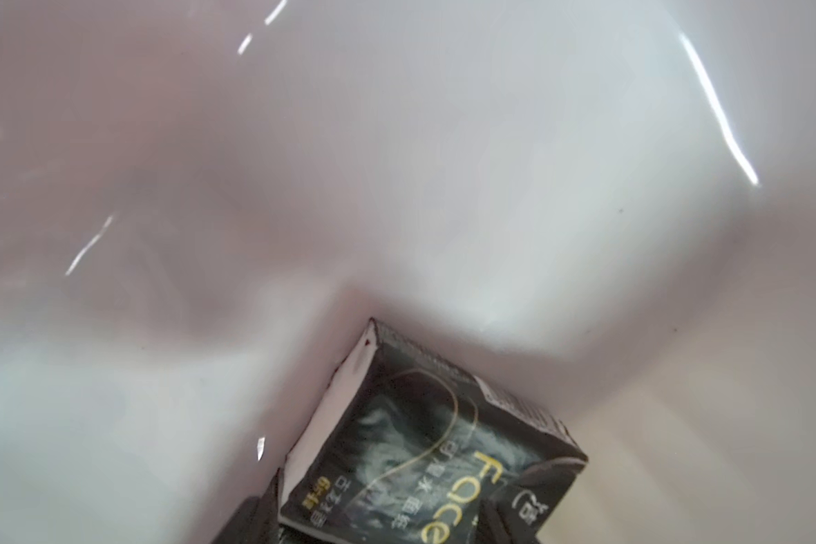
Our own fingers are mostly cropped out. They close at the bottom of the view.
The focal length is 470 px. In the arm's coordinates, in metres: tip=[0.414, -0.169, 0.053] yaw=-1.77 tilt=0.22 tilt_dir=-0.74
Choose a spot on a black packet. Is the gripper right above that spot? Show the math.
Black packet: pixel (412, 438)
Spot straight below the gripper: (374, 484)
Offset right in the picture ~ 0.009 m
Offset up in the picture ~ 0.010 m
Picture right, in the arm's axes = (cos(yaw), sin(yaw)) = (cos(-1.77), sin(-1.77)) = (-0.198, -0.980)
Picture up, in the arm's axes = (-sin(yaw), cos(yaw)) = (0.980, -0.198)
Move = offset right * picture right + offset up * picture up = 0.009 * (-0.198, -0.980) + 0.010 * (0.980, -0.198) = (0.008, -0.011) m
New position = tip + move = (0.414, -0.169) + (0.008, -0.011) = (0.422, -0.180) m
Length of the move = sqrt(0.008**2 + (-0.011)**2) = 0.014 m
Lined up (within 0.02 m)? 0.014 < 0.02, so yes
